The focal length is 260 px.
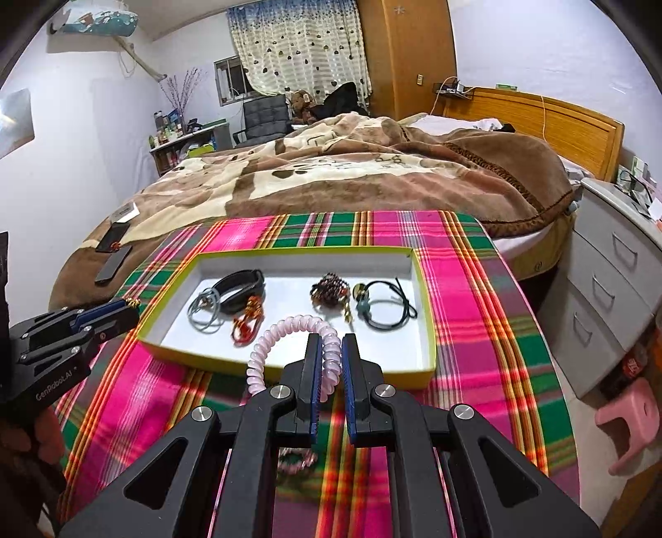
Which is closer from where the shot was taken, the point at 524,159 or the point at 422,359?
the point at 422,359

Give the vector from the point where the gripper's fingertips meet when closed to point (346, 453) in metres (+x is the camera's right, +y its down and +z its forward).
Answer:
(0.011, 0.087, 0.018)

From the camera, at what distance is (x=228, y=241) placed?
1.306ft

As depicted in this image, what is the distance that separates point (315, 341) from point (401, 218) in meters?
0.33

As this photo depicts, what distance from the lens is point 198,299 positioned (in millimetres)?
274

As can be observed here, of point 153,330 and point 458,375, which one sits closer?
point 458,375

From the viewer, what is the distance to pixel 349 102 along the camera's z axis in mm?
2064

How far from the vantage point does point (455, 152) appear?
784 mm

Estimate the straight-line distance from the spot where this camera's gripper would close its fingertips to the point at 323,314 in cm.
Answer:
12.2

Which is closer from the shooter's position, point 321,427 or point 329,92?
point 321,427

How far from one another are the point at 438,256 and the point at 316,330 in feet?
0.76

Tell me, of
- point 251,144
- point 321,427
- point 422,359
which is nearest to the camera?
point 321,427

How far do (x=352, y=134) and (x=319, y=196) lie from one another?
686mm

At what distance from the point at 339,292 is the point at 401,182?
53.2 cm

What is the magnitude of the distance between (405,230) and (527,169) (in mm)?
577

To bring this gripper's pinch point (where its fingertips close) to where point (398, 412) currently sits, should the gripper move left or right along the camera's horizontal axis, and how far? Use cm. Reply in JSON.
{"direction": "right", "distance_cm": 1.9}

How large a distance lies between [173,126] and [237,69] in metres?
0.89

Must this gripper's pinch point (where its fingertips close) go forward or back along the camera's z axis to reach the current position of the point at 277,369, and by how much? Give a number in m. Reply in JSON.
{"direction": "forward", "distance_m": 0.050}

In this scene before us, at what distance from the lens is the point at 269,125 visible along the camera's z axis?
6.915 feet

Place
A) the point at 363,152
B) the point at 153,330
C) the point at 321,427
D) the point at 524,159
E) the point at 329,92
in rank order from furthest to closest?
the point at 329,92 > the point at 363,152 > the point at 524,159 > the point at 153,330 > the point at 321,427

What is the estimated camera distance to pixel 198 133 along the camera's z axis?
73.88 inches

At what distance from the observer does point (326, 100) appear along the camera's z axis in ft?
6.79

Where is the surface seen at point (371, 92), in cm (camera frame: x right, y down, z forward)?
(41.3, -181.5, 198.8)

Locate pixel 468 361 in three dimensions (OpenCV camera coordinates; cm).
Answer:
(12.2, 7.3, 19.0)

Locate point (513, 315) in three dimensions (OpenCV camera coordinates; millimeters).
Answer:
(196, 40, 216)

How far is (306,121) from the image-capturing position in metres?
2.06

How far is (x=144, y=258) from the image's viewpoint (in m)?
0.51
